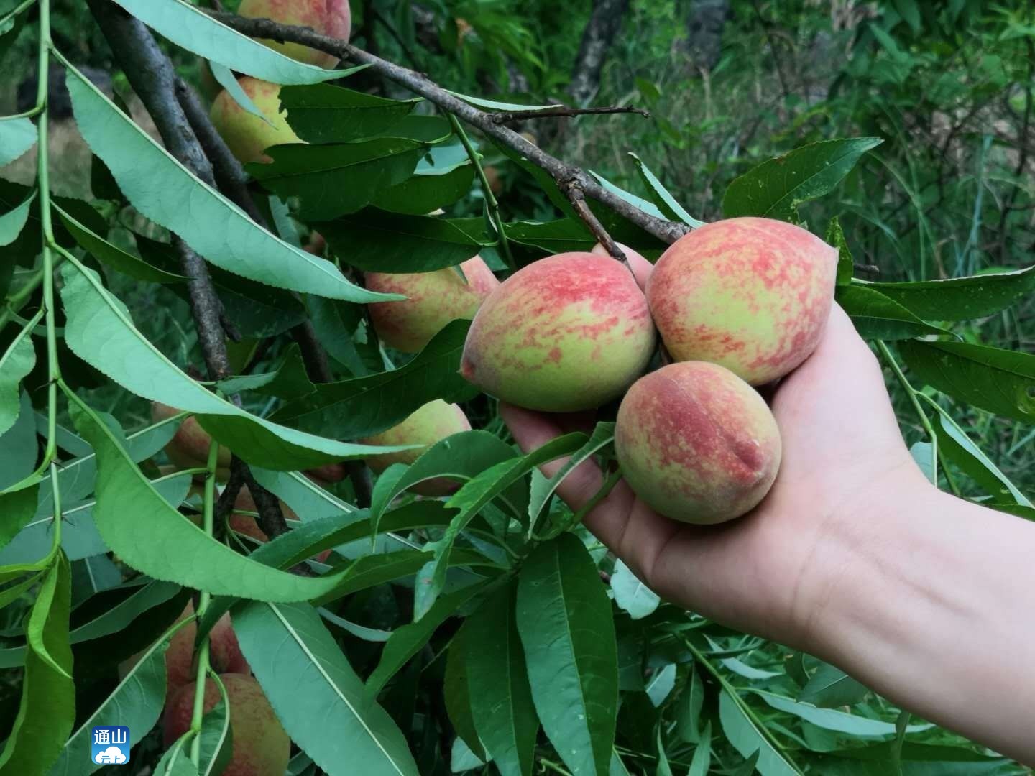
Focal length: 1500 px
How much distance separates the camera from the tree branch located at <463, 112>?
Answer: 56 centimeters
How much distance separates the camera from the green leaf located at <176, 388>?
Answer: 46 centimeters
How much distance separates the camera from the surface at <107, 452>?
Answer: 46 centimeters
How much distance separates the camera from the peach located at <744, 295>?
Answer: 49 centimeters
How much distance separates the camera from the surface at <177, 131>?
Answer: 64 centimeters
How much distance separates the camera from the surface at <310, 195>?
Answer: 60 centimeters
